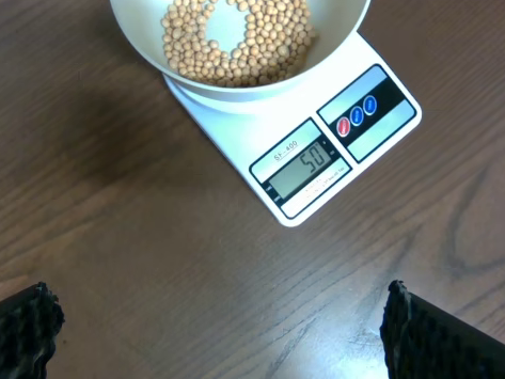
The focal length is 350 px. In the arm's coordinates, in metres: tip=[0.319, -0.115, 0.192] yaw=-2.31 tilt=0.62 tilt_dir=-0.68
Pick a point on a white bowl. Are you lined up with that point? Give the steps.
White bowl: at (343, 15)
Going straight down, the gripper lands at: (233, 264)
Offset right in the picture ≈ 0.075 m
Offset up in the picture ≈ 0.171 m
Picture right, in the arm's axes = (cos(yaw), sin(yaw)) = (cos(-2.31), sin(-2.31)) = (-0.674, -0.739)
Picture up, in the arm's axes = (-sin(yaw), cos(yaw)) = (0.739, -0.674)
Move = offset right · picture right + offset up · picture up = 0.075 · (-0.674, -0.739) + 0.171 · (0.739, -0.674) = (0.076, -0.171) m
Target = tip + move = (0.319, -0.115) + (0.076, -0.171) = (0.395, -0.286) m
Distance to move = √(0.076² + (-0.171)²) = 0.187 m
Lined up (within 0.02 m)? 0.187 ≥ 0.02, so no
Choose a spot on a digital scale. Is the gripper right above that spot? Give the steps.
Digital scale: at (300, 139)
Going straight down, the gripper lands at: (233, 264)
Offset right in the picture ≈ 0.055 m
Offset up in the picture ≈ 0.103 m
Picture right, in the arm's axes = (cos(yaw), sin(yaw)) = (cos(-2.31), sin(-2.31)) = (-0.674, -0.739)
Picture up, in the arm's axes = (-sin(yaw), cos(yaw)) = (0.739, -0.674)
Move = offset right · picture right + offset up · picture up = 0.055 · (-0.674, -0.739) + 0.103 · (0.739, -0.674) = (0.039, -0.110) m
Target = tip + move = (0.319, -0.115) + (0.039, -0.110) = (0.358, -0.225) m
Distance to move = √(0.039² + (-0.110)²) = 0.117 m
Lined up (within 0.02 m)? 0.117 ≥ 0.02, so no
